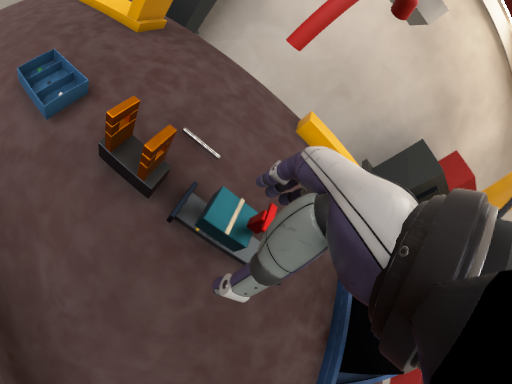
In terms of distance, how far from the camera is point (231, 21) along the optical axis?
4.425 ft

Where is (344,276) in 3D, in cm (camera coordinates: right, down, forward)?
(3.2, 3.1, 6.1)

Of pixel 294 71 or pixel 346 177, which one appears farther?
pixel 294 71

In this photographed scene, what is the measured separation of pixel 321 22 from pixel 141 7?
53.0cm

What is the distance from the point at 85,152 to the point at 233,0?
197.7cm

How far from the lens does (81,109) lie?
0.223 meters

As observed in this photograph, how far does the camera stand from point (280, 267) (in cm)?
8.9

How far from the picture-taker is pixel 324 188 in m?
0.085

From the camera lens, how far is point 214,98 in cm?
45.1

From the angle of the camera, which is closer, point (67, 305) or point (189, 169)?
point (67, 305)

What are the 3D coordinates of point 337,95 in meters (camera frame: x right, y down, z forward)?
(0.786, -0.931, 1.606)

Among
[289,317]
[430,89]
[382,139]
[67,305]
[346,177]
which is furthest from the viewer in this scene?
[382,139]

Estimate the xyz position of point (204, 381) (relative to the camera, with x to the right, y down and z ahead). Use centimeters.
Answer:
(-7.4, 27.1, 17.7)

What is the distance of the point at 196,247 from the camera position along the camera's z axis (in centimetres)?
27.5

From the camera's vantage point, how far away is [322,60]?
141.7 cm

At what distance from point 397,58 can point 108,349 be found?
2.231 m

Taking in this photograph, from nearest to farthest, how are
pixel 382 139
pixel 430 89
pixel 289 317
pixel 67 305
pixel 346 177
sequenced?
pixel 346 177 → pixel 67 305 → pixel 289 317 → pixel 430 89 → pixel 382 139

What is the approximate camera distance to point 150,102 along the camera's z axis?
1.066 feet

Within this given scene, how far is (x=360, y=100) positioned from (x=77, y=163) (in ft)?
6.690

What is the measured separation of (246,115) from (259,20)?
1574 millimetres

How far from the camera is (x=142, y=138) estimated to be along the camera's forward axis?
0.944ft

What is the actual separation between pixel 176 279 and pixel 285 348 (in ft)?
0.783

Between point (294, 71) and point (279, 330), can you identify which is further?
point (294, 71)
